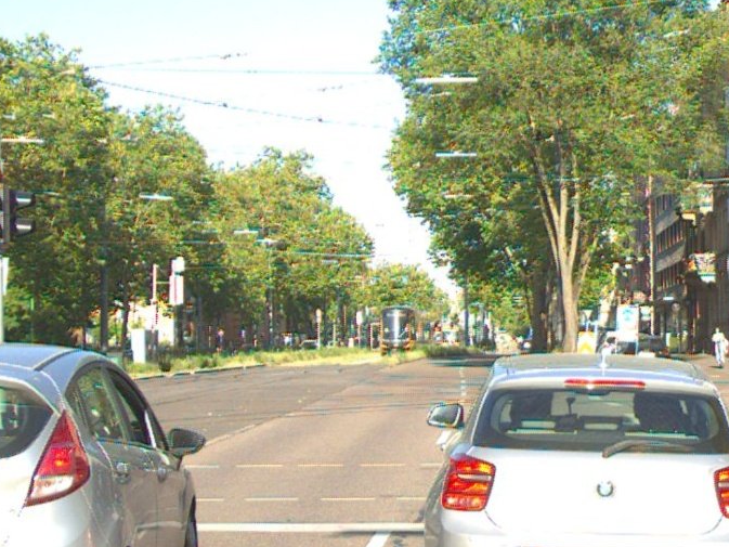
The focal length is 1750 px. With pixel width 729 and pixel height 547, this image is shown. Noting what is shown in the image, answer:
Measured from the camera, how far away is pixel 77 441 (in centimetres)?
729

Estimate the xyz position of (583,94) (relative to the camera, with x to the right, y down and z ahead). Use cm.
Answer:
(852, -668, 6807)

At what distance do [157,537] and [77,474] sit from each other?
3.89 feet

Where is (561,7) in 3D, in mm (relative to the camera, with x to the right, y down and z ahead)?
(7200, -9329, 64131)

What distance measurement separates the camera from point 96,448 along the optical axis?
753cm

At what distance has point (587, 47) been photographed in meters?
67.0

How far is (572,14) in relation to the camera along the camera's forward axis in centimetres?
6429

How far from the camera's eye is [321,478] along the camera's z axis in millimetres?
18428

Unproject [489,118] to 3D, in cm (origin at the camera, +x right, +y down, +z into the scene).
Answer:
(465, -551, 6570)

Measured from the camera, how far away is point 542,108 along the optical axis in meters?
65.3

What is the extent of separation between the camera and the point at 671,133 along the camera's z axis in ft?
215

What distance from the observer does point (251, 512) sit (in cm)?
1497

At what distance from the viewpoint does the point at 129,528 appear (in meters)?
7.27
